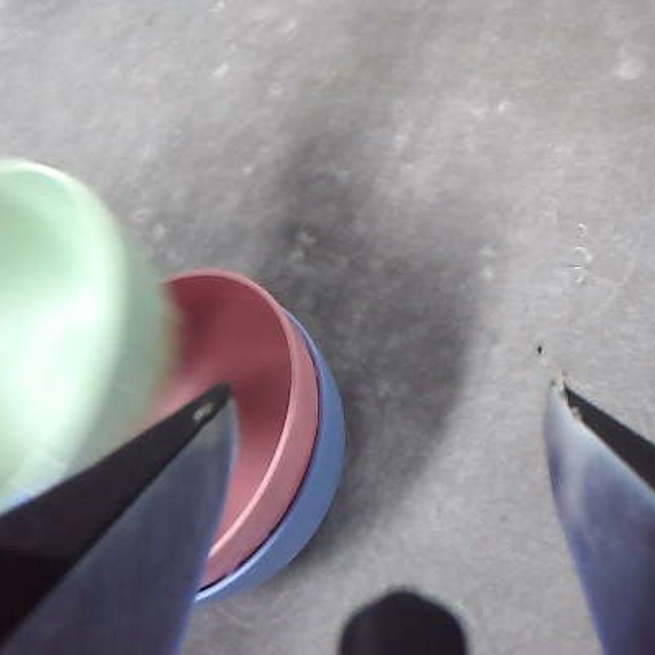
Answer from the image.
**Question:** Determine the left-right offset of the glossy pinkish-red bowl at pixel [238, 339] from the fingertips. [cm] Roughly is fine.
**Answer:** left: 8 centimeters

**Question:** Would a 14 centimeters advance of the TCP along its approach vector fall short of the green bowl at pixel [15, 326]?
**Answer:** yes

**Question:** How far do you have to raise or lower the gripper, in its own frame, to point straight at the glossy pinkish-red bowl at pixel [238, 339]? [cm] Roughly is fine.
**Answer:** down: 10 centimeters

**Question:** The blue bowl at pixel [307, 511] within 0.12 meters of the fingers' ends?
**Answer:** no

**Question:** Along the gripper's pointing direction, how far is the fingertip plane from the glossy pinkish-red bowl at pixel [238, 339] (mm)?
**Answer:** approx. 217 millimeters

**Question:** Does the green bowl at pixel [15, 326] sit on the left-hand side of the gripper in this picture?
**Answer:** yes

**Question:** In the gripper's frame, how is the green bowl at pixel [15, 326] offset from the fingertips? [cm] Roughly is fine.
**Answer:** left: 16 centimeters / down: 7 centimeters / forward: 17 centimeters

